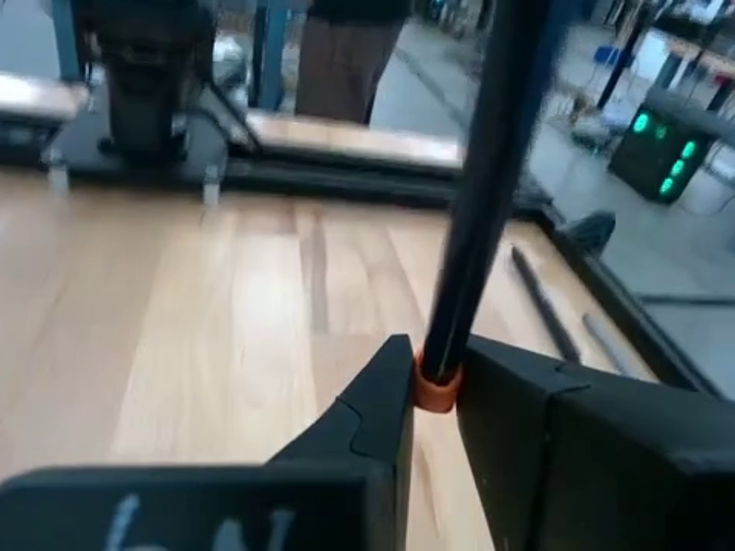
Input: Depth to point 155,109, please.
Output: Roughly 381 millimetres from the viewpoint.
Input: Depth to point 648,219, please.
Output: Roughly 2786 millimetres from the viewpoint.
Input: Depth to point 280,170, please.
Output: Roughly 448 millimetres from the viewpoint.
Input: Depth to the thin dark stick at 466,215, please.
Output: Roughly 64 millimetres from the viewpoint.
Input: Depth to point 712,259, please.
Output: Roughly 2565 millimetres from the viewpoint.
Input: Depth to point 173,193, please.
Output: Roughly 409 millimetres from the viewpoint.
